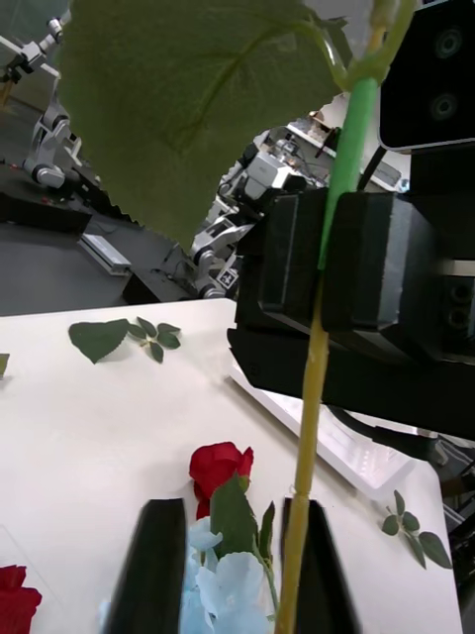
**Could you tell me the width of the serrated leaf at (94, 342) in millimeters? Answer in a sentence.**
The serrated leaf at (94, 342) is roughly 68 millimeters across.

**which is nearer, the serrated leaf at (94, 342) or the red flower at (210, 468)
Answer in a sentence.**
For the serrated leaf at (94, 342) versus the red flower at (210, 468), closer to the camera is the red flower.

